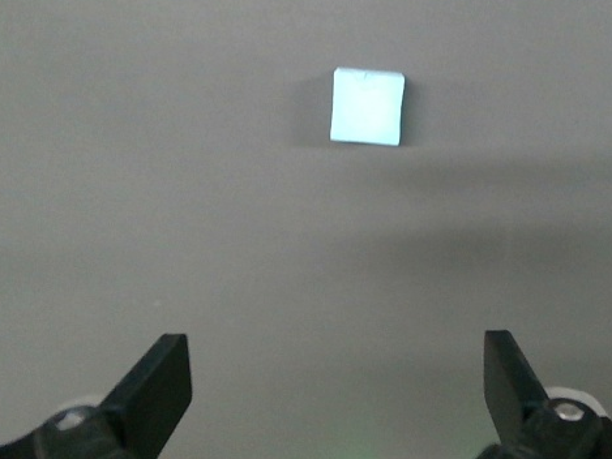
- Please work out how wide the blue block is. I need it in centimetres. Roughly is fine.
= 6
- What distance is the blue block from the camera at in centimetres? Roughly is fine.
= 43
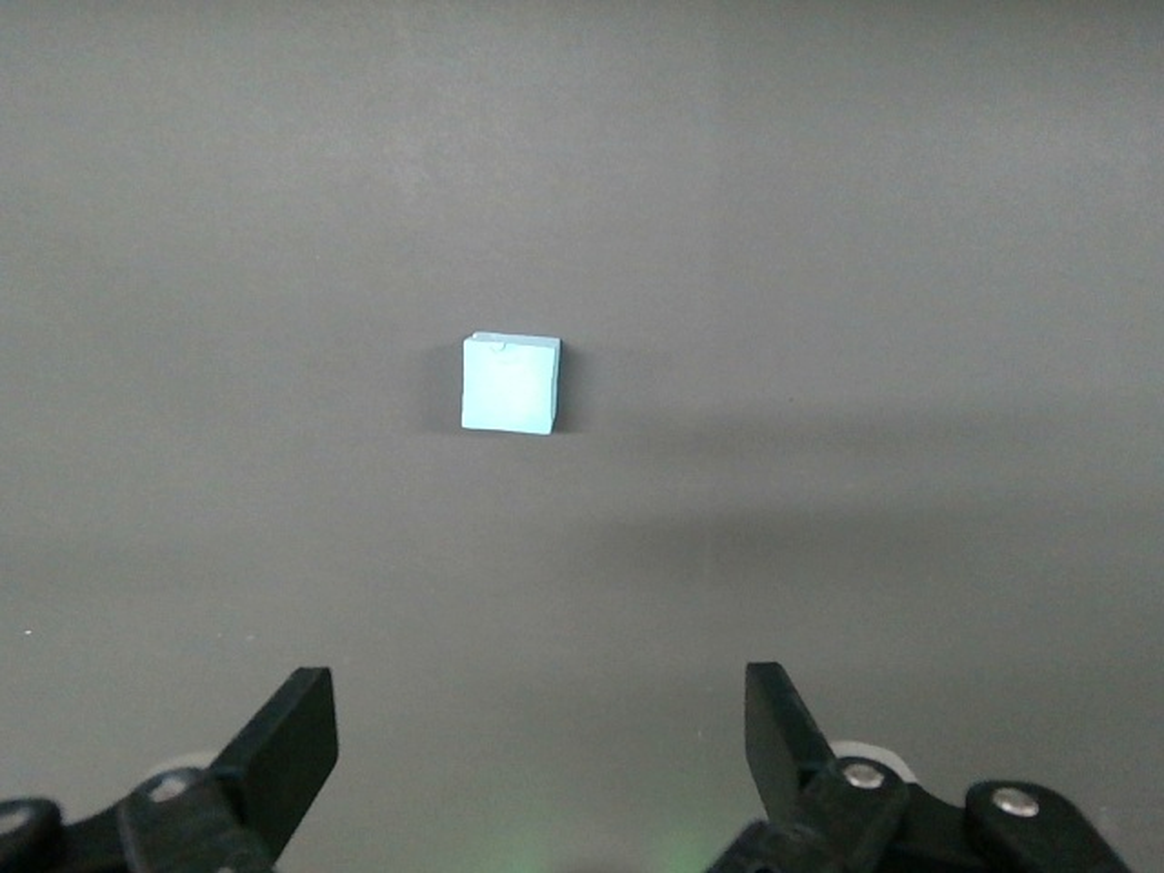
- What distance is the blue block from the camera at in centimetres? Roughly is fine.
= 47
